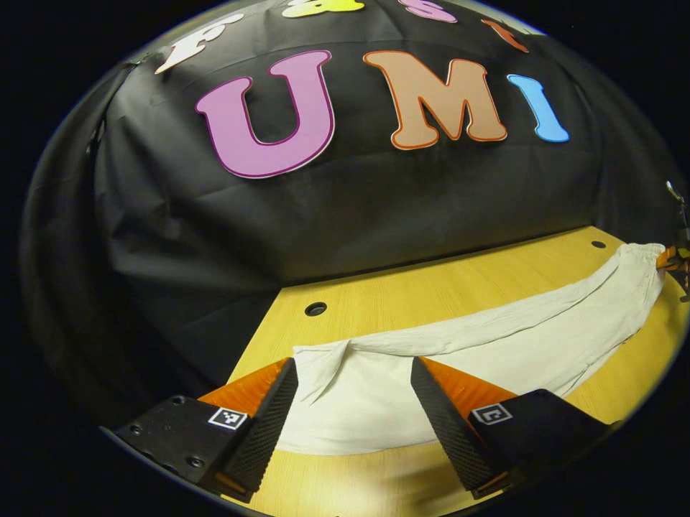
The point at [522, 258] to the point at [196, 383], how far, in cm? 102.0cm
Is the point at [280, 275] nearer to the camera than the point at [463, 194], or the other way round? the point at [463, 194]
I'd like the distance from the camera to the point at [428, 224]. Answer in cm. 48.8cm
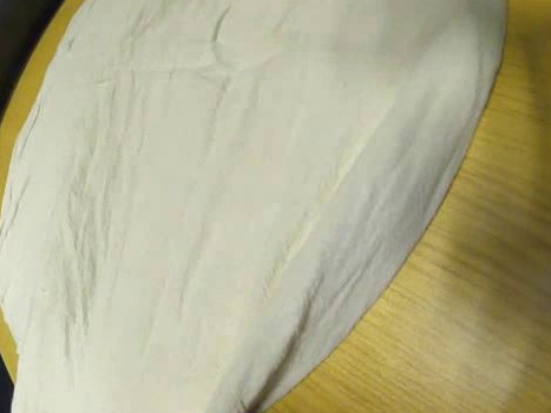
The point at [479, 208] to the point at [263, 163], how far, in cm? 7.5cm
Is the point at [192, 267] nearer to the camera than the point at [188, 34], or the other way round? the point at [192, 267]
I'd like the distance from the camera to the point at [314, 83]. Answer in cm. 12.9cm
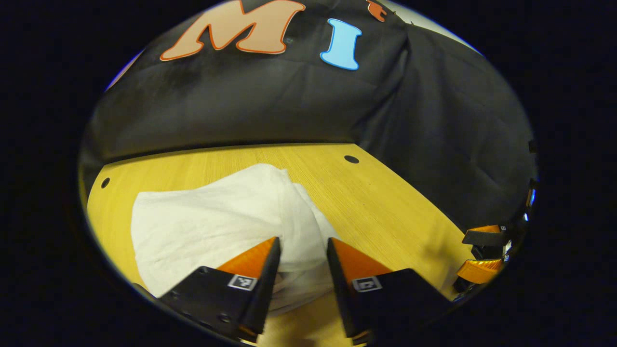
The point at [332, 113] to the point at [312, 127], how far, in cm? 9.4cm
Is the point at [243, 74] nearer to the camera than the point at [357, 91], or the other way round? the point at [243, 74]
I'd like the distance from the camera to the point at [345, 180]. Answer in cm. 39.6cm
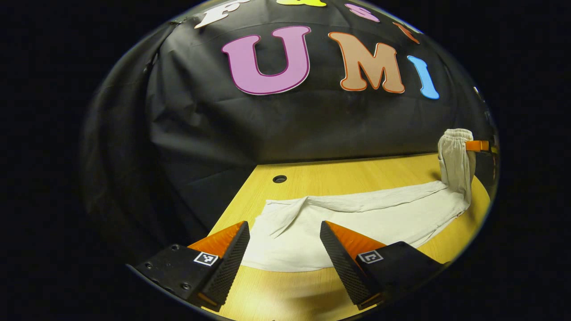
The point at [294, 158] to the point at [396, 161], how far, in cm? 44.5cm
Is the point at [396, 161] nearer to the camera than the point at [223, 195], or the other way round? the point at [396, 161]
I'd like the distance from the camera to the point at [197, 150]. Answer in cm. 51.4cm
